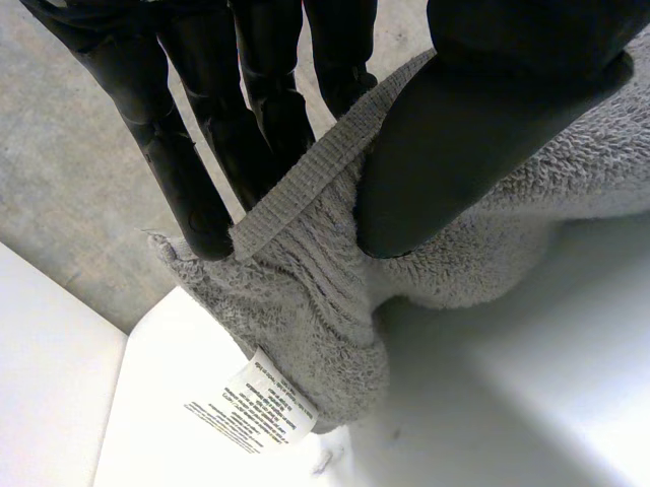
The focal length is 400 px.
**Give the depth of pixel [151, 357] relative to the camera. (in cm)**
59.2 cm

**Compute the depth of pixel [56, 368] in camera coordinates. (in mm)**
534 mm

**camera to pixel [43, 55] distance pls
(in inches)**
23.7 in

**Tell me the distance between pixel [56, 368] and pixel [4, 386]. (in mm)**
82 mm

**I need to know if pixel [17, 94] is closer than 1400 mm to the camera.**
Yes

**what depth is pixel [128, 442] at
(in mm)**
452 mm

